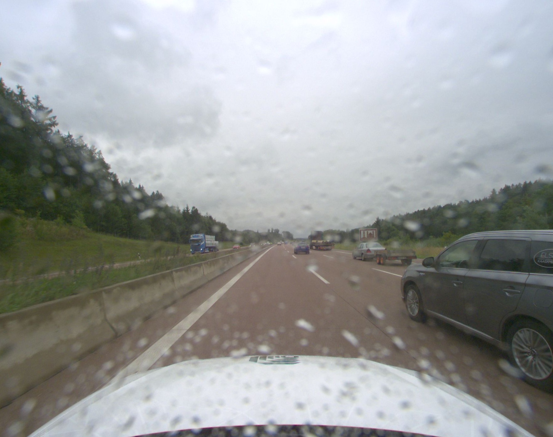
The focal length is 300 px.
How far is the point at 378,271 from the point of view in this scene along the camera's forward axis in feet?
49.1

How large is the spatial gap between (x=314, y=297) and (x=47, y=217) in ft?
199

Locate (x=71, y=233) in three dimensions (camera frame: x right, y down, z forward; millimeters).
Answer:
(-32441, 2479, 47024)

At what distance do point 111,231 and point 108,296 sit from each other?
72.0 meters

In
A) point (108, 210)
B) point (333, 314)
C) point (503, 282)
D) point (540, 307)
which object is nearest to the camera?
point (540, 307)

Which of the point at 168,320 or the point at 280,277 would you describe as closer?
the point at 168,320

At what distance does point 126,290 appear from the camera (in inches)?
223

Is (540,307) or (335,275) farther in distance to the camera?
(335,275)

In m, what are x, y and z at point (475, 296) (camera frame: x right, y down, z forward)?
(2.65, 1.03, 4.05)

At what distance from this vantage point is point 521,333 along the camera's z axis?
10.6 ft

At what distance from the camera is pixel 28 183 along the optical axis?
165 ft

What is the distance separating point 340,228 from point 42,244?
43.6 m

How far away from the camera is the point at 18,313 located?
130 inches

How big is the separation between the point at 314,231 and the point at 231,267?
154 ft

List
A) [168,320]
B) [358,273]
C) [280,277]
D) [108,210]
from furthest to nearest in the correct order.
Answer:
[108,210] > [358,273] > [280,277] > [168,320]

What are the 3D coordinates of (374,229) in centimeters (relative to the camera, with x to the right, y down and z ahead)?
(1637, 196, 5113)

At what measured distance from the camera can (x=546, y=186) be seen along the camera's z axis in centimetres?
3752

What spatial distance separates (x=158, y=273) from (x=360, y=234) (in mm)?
46294

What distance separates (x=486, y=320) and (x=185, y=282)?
7.83 m

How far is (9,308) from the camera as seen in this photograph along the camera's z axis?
3364 mm

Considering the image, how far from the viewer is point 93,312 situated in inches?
180

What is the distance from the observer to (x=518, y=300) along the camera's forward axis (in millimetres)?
3326

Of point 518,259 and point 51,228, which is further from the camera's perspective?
point 51,228
